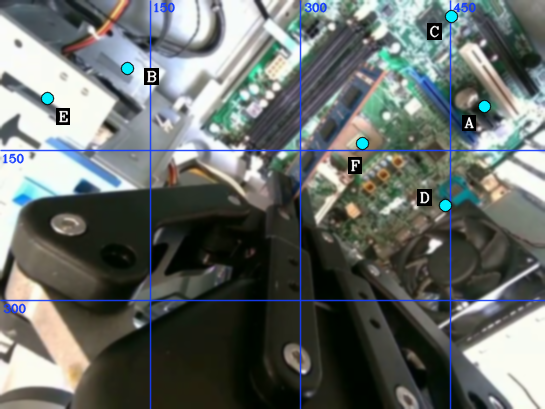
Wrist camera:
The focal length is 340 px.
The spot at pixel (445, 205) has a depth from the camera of 35.1 cm.
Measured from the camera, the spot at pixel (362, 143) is 32.7 cm away.
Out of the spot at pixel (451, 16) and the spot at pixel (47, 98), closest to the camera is the spot at pixel (47, 98).
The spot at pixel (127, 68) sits 24.7 cm from the camera.
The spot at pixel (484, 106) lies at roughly 31.4 cm from the camera.
